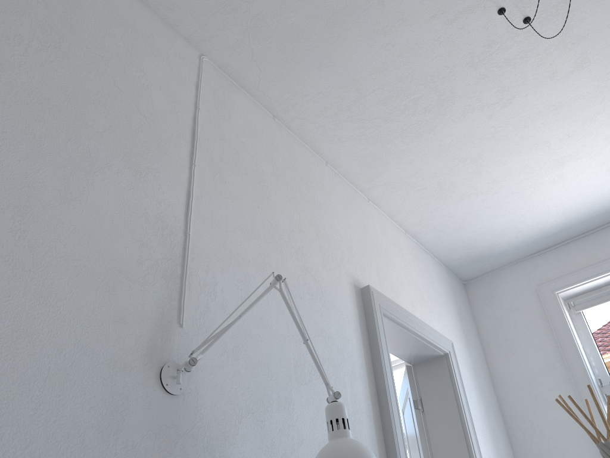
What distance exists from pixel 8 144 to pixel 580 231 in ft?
11.9

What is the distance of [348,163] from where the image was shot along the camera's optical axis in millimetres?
3026

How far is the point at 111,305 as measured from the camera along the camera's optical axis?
1.41 metres

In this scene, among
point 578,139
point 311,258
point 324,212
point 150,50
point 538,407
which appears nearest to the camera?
point 150,50

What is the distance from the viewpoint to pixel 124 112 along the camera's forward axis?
1788mm

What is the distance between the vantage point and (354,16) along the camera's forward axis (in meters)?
2.30

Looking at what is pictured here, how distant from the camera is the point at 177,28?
2.28 m

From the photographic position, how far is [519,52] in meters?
2.50

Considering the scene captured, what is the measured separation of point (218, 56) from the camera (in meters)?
2.40

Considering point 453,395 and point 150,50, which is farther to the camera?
point 453,395

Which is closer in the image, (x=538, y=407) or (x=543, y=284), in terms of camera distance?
(x=538, y=407)

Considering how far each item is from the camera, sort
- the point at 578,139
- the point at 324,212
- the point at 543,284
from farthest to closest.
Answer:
the point at 543,284 → the point at 578,139 → the point at 324,212

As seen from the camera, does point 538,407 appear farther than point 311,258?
Yes

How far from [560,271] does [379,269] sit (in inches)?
63.3

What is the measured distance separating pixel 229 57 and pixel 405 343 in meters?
1.77

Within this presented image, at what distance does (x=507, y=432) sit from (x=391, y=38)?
2.65 metres

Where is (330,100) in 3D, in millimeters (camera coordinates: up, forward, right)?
(666, 2652, 130)

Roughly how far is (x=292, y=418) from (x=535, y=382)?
7.78 ft

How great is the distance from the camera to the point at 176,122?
201cm

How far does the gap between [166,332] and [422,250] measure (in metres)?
2.53

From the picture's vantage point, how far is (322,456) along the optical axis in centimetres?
149

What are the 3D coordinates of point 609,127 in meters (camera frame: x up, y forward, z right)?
(0.59, 2.94, 1.70)

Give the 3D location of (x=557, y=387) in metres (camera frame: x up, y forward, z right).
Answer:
(-1.00, 3.44, 1.65)
